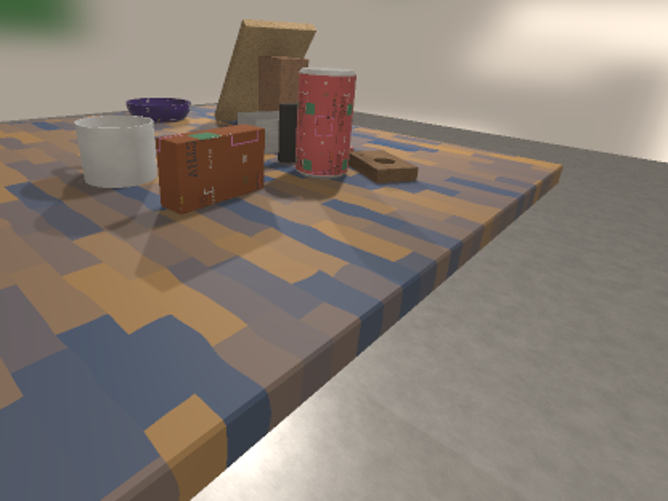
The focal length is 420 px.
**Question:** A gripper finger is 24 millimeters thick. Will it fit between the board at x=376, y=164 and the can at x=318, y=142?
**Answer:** no

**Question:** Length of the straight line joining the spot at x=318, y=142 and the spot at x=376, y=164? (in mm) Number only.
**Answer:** 79

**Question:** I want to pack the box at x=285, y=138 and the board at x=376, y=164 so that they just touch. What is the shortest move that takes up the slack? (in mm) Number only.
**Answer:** 60

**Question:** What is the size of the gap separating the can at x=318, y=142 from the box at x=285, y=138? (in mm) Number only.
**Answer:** 16

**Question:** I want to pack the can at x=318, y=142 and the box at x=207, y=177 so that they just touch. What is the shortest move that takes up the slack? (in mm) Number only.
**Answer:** 66

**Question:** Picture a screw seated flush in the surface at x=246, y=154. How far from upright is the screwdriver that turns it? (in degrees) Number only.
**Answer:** 90

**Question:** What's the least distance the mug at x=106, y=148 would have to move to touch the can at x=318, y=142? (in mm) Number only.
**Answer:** 163

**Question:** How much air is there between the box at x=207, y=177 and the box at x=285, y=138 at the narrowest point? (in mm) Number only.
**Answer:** 93

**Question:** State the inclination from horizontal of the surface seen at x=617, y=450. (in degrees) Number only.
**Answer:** 0

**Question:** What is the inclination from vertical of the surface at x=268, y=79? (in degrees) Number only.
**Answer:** 0

